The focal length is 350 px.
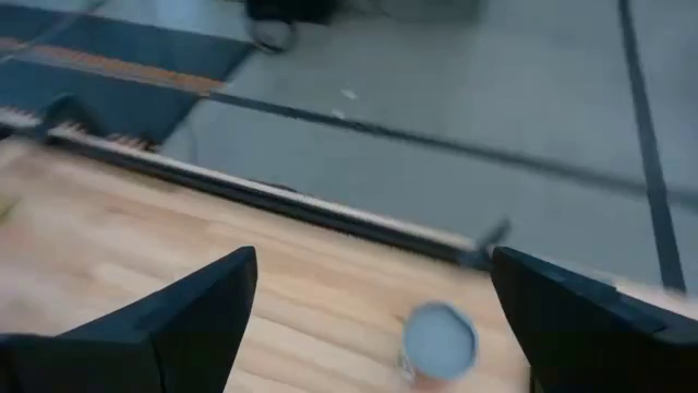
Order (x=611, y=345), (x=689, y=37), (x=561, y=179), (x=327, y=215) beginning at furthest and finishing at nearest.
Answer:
(x=689, y=37) → (x=561, y=179) → (x=327, y=215) → (x=611, y=345)

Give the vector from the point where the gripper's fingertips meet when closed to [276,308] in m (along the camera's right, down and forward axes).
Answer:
(-0.094, 0.113, 0.312)

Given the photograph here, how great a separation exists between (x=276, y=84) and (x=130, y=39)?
128.0 centimetres

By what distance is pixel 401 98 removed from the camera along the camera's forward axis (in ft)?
6.65

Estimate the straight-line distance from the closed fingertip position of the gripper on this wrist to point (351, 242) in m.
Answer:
0.36

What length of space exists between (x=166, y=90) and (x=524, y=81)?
2163 mm

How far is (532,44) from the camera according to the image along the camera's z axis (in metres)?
2.31

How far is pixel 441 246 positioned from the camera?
17.67 inches

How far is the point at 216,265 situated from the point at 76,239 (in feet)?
1.69

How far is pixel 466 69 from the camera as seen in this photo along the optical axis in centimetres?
217.6

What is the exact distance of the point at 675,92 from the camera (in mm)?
1991

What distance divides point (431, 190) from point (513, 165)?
0.45 meters

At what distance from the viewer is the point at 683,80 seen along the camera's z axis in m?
2.05

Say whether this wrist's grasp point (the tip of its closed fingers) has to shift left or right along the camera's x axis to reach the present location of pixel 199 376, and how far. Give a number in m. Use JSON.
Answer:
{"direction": "left", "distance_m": 0.041}

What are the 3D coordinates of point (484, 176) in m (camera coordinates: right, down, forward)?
(0.660, -0.105, 1.688)

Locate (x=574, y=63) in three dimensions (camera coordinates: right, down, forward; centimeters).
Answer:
(141.5, -83.5, 217.8)

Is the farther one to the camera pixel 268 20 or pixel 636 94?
pixel 268 20

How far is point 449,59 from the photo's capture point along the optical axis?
2241 mm

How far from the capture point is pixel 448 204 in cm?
159.4

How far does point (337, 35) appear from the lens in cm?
243.4

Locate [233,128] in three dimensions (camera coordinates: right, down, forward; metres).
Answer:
(-0.613, -0.380, 1.923)

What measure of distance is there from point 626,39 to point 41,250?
3104mm

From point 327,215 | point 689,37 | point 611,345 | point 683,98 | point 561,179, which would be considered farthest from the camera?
point 689,37

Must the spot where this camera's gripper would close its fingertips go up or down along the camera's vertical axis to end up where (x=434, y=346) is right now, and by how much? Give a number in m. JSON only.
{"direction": "down", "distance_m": 0.115}

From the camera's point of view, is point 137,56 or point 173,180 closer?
point 173,180

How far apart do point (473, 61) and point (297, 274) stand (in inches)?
86.28

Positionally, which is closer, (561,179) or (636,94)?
(561,179)
